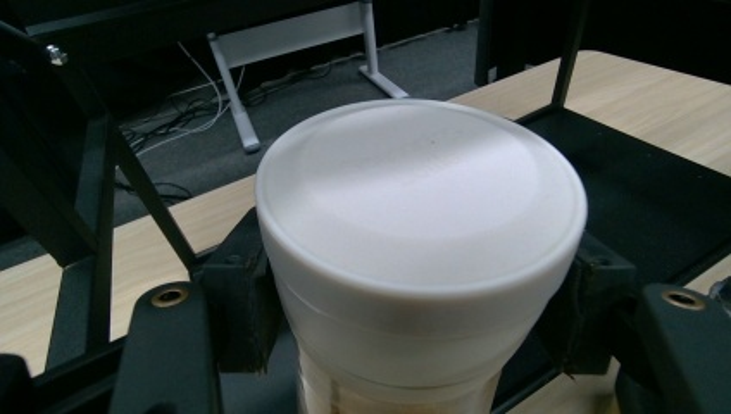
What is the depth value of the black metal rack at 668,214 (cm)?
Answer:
Roughly 27.0cm
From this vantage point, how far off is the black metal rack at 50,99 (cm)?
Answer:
Roughly 136.5cm
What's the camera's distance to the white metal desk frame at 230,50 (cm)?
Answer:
Roughly 165.4cm
